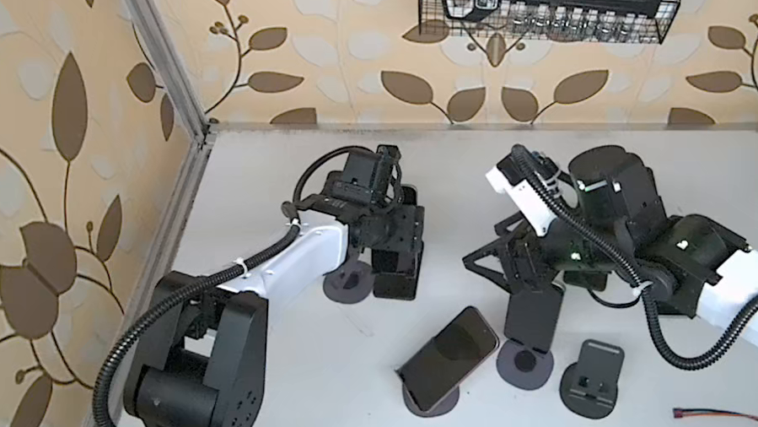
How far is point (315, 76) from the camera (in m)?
1.18
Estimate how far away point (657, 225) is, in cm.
59.2
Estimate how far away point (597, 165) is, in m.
0.58
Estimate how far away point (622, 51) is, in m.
1.14
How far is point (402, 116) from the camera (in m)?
1.24
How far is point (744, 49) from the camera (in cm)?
112.6
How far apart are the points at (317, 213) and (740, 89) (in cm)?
89.8
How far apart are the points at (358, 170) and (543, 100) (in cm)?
58.1
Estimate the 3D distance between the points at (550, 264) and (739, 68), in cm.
72.3
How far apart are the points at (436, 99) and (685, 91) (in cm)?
48.5
